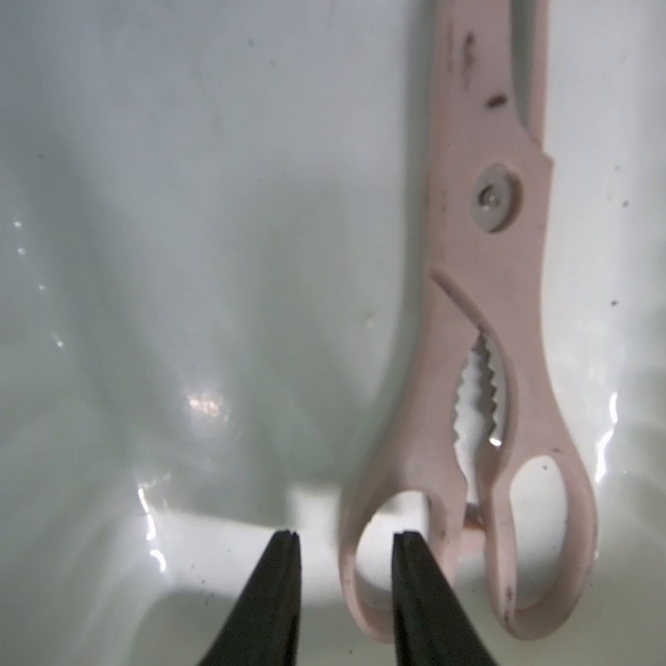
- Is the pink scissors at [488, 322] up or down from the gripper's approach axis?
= up
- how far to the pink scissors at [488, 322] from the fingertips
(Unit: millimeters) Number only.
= 63
